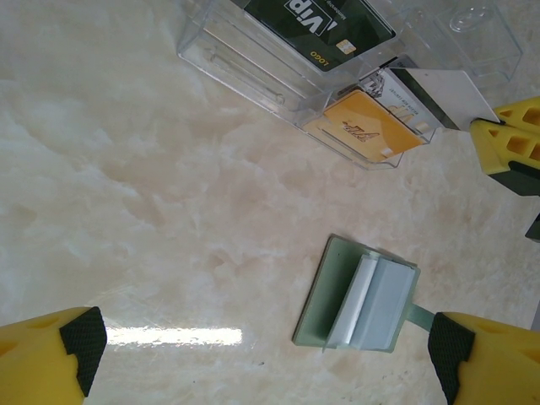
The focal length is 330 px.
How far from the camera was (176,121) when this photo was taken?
0.692 ft

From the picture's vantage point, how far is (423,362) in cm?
44.3

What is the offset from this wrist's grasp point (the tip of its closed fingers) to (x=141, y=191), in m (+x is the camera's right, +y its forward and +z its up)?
(-0.078, 0.113, 0.043)

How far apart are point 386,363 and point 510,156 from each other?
0.292 metres

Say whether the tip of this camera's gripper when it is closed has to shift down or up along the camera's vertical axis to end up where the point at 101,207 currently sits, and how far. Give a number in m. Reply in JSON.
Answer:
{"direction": "up", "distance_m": 0.033}

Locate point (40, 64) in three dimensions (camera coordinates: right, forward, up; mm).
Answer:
(-115, 168, 72)

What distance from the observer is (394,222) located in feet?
1.157

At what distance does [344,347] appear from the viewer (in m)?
0.339

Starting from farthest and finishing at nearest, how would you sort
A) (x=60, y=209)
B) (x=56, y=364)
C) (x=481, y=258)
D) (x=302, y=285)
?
1. (x=481, y=258)
2. (x=302, y=285)
3. (x=60, y=209)
4. (x=56, y=364)

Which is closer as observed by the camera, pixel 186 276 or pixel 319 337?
pixel 186 276

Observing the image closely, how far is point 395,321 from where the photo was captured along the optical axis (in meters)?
0.371

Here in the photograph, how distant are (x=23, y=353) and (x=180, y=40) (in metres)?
0.190

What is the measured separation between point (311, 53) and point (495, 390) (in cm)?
20.4

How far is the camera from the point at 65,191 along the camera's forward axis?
185 mm

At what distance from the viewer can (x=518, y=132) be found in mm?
200

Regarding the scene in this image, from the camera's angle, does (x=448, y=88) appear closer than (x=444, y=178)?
Yes

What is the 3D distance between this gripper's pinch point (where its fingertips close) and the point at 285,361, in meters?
0.235

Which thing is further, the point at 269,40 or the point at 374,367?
the point at 374,367

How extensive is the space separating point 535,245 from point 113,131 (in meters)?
0.707

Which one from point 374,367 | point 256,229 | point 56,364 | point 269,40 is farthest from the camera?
point 374,367

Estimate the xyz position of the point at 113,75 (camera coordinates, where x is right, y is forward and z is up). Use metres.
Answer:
(-0.086, 0.187, 0.074)

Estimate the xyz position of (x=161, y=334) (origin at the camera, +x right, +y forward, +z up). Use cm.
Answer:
(-7.2, 23.1, -9.1)

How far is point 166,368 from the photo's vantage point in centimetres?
23.8

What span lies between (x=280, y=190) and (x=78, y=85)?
0.152 metres

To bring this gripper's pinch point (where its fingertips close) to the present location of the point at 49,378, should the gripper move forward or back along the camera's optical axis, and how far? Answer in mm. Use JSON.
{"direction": "back", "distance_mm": 21}

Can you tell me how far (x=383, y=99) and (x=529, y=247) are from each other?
1.723ft

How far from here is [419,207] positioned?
0.372 m
